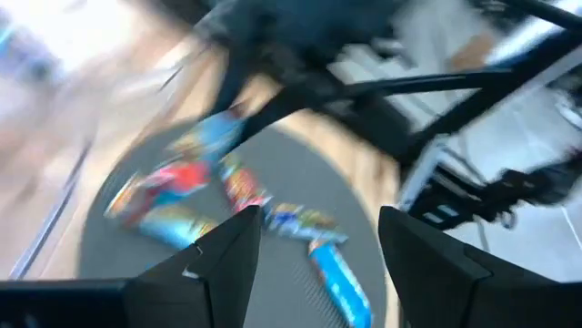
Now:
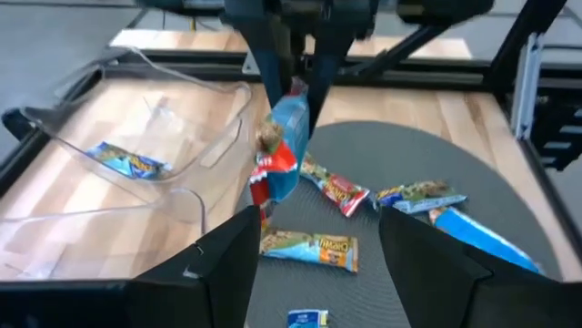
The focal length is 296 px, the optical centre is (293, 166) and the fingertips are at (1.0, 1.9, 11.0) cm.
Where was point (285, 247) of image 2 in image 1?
[165, 221]
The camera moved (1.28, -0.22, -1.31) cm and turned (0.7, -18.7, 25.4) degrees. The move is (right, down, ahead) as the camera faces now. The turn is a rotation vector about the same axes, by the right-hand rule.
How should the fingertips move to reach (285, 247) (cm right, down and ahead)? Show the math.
Match in image 1: (165, 221)
Lens distortion: small, but the shift is too small to rely on once the turn is undone
Depth ≈ 32.5 cm
Right of the camera = (x - centre x) · depth / focal length = (285 - 293) · 32.5 / 296 = -0.9 cm
Down from the camera = (y - centre y) · depth / focal length = (247 - 166) · 32.5 / 296 = 8.9 cm
Offset = (right, down, depth) - fingertips = (-0.9, 8.9, 32.5) - (1.0, 1.9, 11.0) = (-1.9, 7.0, 21.5) cm
Between the fingers? no
